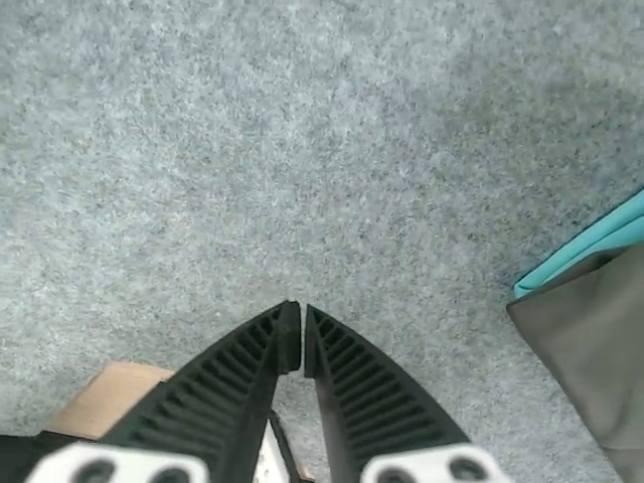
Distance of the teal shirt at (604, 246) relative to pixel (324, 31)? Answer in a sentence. The teal shirt at (604, 246) lies at a distance from pixel (324, 31) of about 172 millimetres.
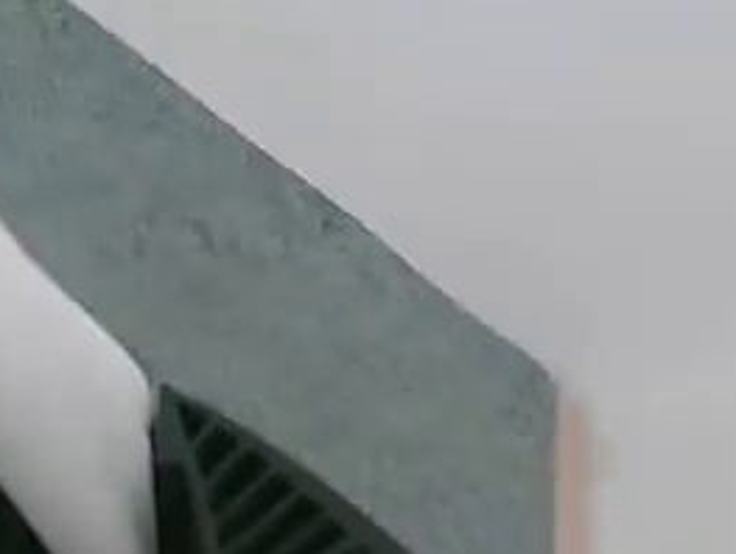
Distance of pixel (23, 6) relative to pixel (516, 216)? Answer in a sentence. Pixel (23, 6) lies at a distance from pixel (516, 216) of about 269 millimetres.
